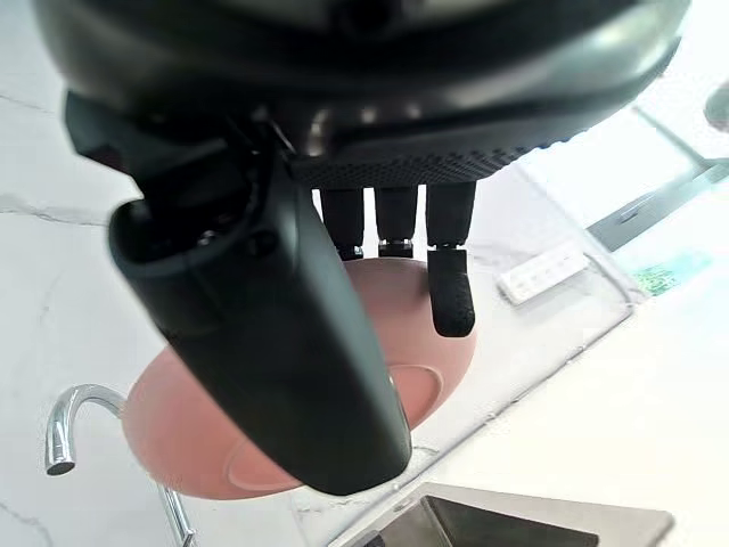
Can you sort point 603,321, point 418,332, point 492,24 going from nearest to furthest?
1. point 492,24
2. point 418,332
3. point 603,321

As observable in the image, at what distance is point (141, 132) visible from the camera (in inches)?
1.86

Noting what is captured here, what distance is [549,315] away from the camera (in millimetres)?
696

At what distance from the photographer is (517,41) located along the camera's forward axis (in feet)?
0.135

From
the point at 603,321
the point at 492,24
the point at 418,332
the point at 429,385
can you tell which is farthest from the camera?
the point at 603,321

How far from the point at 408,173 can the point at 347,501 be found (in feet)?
1.916

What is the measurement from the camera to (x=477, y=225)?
2.583 feet

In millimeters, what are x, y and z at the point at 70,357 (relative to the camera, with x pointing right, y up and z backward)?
(-491, -132, -567)

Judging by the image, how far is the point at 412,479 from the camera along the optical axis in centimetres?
55.5

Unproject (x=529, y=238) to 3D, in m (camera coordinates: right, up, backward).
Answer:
(0.362, 0.086, -0.781)

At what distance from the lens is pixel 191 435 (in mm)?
119

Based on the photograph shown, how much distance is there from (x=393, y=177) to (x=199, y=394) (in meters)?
0.090

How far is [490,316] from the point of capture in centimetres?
68.5

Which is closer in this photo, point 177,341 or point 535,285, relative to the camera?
point 177,341

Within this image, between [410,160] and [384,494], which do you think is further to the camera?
[384,494]

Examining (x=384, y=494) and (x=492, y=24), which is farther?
(x=384, y=494)

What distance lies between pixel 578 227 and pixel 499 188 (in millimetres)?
201

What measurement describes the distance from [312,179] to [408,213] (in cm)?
6.1

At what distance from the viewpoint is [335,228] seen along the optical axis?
0.446ft

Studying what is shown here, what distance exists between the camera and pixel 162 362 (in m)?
0.109

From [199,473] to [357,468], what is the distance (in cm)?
8.4

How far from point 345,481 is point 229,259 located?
0.067 metres

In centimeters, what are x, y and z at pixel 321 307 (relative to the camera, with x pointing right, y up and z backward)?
(-0.8, -0.5, -5.8)
